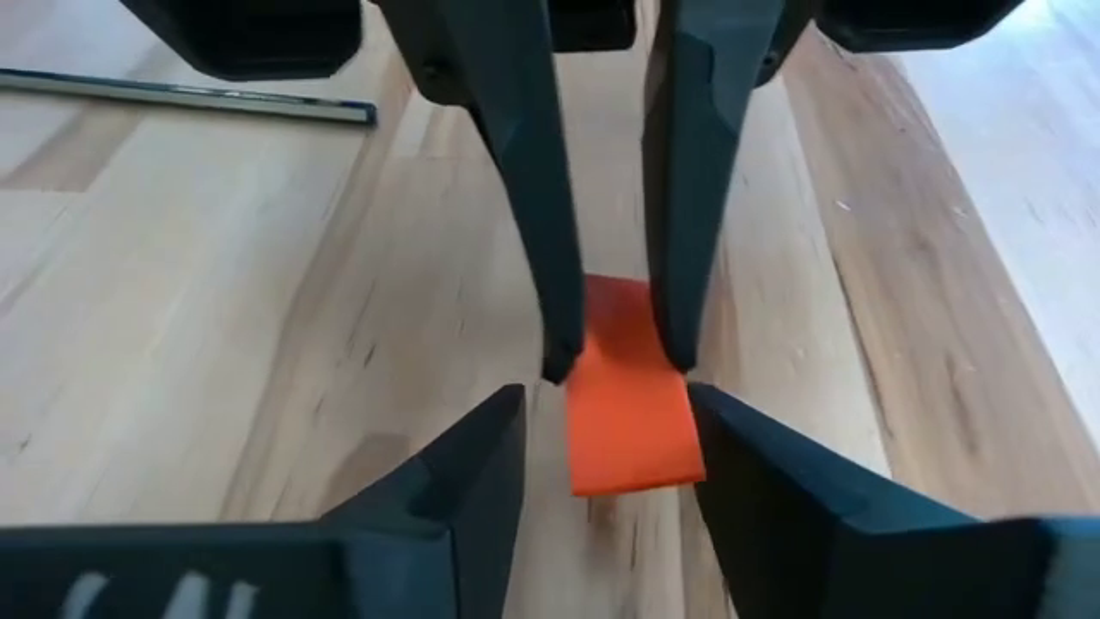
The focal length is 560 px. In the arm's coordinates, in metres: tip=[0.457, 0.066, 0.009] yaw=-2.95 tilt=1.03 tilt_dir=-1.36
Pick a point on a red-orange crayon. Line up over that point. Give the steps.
Red-orange crayon: at (635, 410)
Where the gripper would land: (613, 404)
Error right in the image: about 0.003 m
Error up in the image: about -0.010 m
Image right, in the arm's axes = (cos(yaw), sin(yaw)) = (cos(-2.95), sin(-2.95)) = (-0.982, -0.190)
Image up, in the arm's axes = (-sin(yaw), cos(yaw)) = (0.190, -0.982)
Move = error right * image right + error up * image up = 0.003 * (-0.982, -0.190) + (-0.010) * (0.190, -0.982) = (-0.005, 0.009) m
New position = tip + move = (0.457, 0.066) + (-0.005, 0.009) = (0.452, 0.075) m
Length of the move = sqrt((-0.005)^2 + 0.009^2) = 0.010 m
Already lined up (within 0.02 m)? 0.010 < 0.02, so yes
